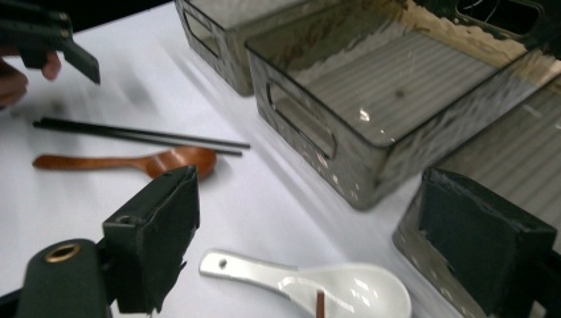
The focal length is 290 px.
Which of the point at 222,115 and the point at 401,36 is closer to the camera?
the point at 222,115

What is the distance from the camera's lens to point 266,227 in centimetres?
21.6

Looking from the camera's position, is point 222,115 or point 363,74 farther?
point 363,74

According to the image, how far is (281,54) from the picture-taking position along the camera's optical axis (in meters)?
0.269

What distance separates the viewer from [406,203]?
0.218 m

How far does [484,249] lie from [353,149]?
110mm

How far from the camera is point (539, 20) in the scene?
274 mm

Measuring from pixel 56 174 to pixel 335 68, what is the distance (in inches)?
11.97

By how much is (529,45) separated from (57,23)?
1.507ft

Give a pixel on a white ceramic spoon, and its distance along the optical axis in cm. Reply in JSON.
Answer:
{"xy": [318, 281], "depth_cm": 17.9}

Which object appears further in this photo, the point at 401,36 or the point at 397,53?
the point at 401,36

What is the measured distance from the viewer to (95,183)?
257 mm

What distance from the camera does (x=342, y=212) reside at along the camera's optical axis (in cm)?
21.8

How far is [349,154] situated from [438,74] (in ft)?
0.656

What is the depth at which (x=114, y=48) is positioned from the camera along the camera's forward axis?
0.405 metres

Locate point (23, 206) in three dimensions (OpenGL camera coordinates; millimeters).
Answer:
(-224, -40, -248)

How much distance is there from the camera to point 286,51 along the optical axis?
0.269 metres

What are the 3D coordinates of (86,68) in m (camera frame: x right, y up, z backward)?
(-0.180, 0.086, -0.266)
